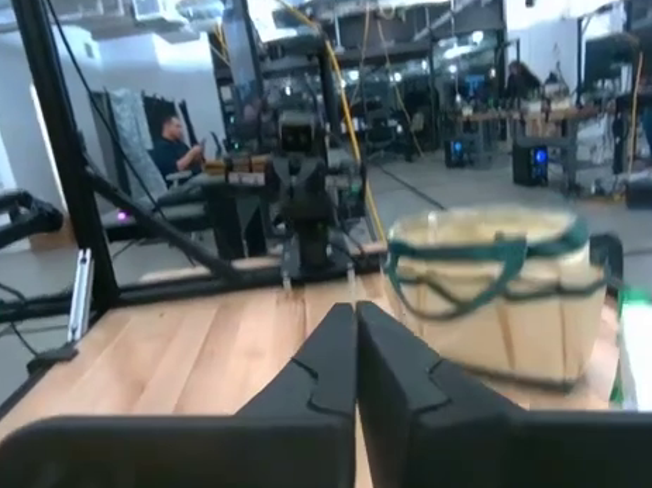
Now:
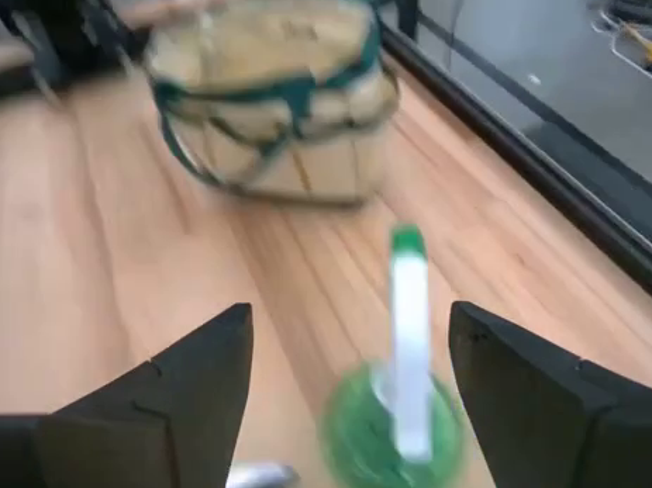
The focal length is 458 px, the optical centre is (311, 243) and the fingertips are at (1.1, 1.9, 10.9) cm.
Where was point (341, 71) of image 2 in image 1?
[553, 239]
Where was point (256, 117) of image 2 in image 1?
[469, 272]
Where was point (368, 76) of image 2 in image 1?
[578, 251]
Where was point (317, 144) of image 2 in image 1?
[524, 302]
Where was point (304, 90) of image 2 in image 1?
[519, 250]
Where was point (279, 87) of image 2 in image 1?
[497, 248]
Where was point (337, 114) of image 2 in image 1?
[546, 278]
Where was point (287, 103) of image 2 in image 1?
[501, 261]
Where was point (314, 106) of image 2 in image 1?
[524, 268]
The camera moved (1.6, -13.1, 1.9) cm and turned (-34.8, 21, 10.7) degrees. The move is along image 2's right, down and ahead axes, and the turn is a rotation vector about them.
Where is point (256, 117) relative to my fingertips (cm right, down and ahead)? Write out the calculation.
In image 1: (469, 272)
Lens distortion: small
Corrected for the turn = (469, 272) rotated by (34.8, -21, -10.7) degrees = (276, -47)
Parallax in y = -47 − 117 = -164 px
Pixels from centre = -47 − 243 = -290 px
Depth = (focal length × move down − pixels from centre × move ahead) ÷ parallax = (458 × (-13.1) − (-290) × 1.9) ÷ (-164) = (-5999.8 − (-551)) ÷ (-164) = -5448.8 ÷ (-164) = 33.2 cm
Right of the camera = (x − centre x) × depth ÷ focal length = (256 − 311) × 33.2 ÷ 458 = -4.0 cm
Down from the camera = (y − centre y) × depth ÷ focal length = (117 − 243) × 33.2 ÷ 458 = -9.1 cm
Offset = (right, down, depth) − fingertips = (-4.0, -9.1, 33.2) − (1.1, 1.9, 10.9) = (-5.1, -11.0, 22.3) cm
Between the fingers? no
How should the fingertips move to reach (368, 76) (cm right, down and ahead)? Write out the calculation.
In image 1: (578, 251)
Lens distortion: small
Corrected for the turn = (578, 251) rotated by (34.8, -21, -10.7) degrees = (384, -85)
Parallax in y = -85 − 76 = -161 px
Pixels from centre = -85 − 243 = -328 px
Depth = (focal length × move down − pixels from centre × move ahead) ÷ parallax = (458 × (-13.1) − (-328) × 1.9) ÷ (-161) = (-5999.8 − (-623.2)) ÷ (-161) = -5376.6 ÷ (-161) = 33.4 cm
Right of the camera = (x − centre x) × depth ÷ focal length = (368 − 311) × 33.4 ÷ 458 = 4.2 cm
Down from the camera = (y − centre y) × depth ÷ focal length = (76 − 243) × 33.4 ÷ 458 = -12.2 cm
Offset = (right, down, depth) − fingertips = (4.2, -12.2, 33.4) − (1.1, 1.9, 10.9) = (3.1, -14.1, 22.5) cm
Between the fingers? no
